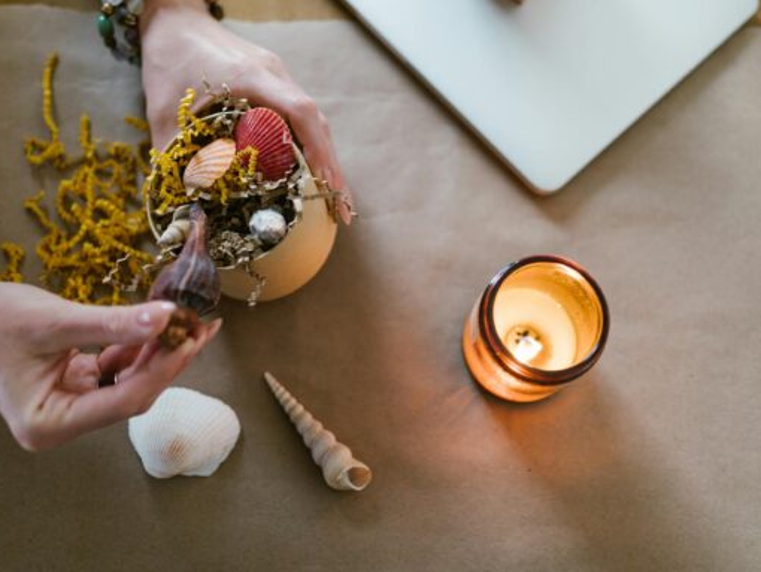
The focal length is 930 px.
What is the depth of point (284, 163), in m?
0.49
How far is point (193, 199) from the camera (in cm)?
48.9
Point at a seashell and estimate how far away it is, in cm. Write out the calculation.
Pixel: (188, 283)
Opposite edges: (176, 345), (199, 205)
Apparent size = √((199 − 176)² + (345 − 205)²) = 142 px
True size ≈ 6.7 cm
Distance = focal length × true size ÷ apparent size = 930 × 6.7 ÷ 142 = 43.9 cm
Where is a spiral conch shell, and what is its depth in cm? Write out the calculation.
Pixel: (323, 444)
Opposite edges: (264, 374), (361, 489)
Apparent size = √((361 − 264)² + (489 − 374)²) = 150 px
True size ≈ 9.1 cm
Distance = focal length × true size ÷ apparent size = 930 × 9.1 ÷ 150 = 56.4 cm
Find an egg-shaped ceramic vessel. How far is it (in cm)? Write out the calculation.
Pixel: (288, 251)
Opposite edges: (229, 296), (327, 200)
Apparent size = √((327 − 229)² + (296 − 200)²) = 137 px
True size ≈ 7.7 cm
Distance = focal length × true size ÷ apparent size = 930 × 7.7 ÷ 137 = 52.3 cm
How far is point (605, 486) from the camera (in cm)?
57.7
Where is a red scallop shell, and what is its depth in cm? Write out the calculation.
Pixel: (267, 142)
Opposite edges: (248, 109), (285, 175)
Apparent size = √((285 − 248)² + (175 − 109)²) = 76 px
True size ≈ 4.0 cm
Distance = focal length × true size ÷ apparent size = 930 × 4.0 ÷ 76 = 48.9 cm
